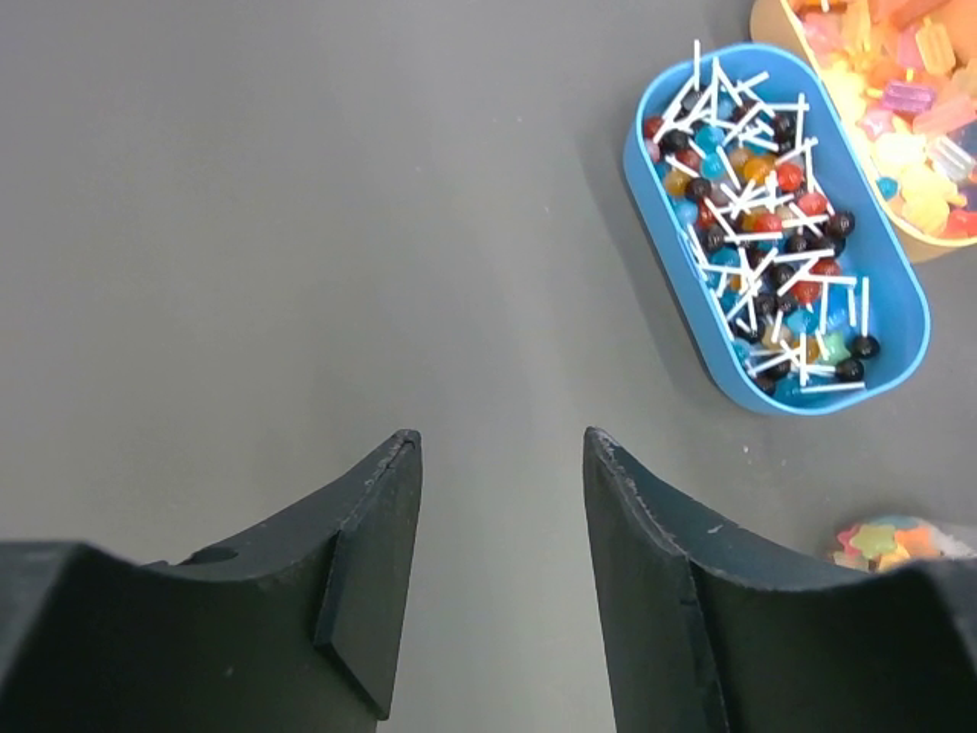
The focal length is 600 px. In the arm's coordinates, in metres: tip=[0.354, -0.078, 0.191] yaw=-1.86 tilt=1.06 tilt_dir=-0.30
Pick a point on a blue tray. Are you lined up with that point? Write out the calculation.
Blue tray: pixel (901, 312)
Going straight down, the gripper lands at: (501, 463)
Error right in the picture ≈ 0.202 m
Error up in the picture ≈ 0.074 m
Picture right, in the arm's axes = (cos(yaw), sin(yaw)) = (cos(-1.86), sin(-1.86)) = (-0.285, -0.958)
Picture up, in the arm's axes = (-sin(yaw), cos(yaw)) = (0.958, -0.285)
Move = error right · picture right + error up · picture up = 0.202 · (-0.285, -0.958) + 0.074 · (0.958, -0.285) = (0.013, -0.215) m
Target = tip + move = (0.354, -0.078) + (0.013, -0.215) = (0.367, -0.293) m
Distance to move = √(0.013² + (-0.215)²) = 0.215 m
Lined up (within 0.02 m)? 0.215 ≥ 0.02, so no
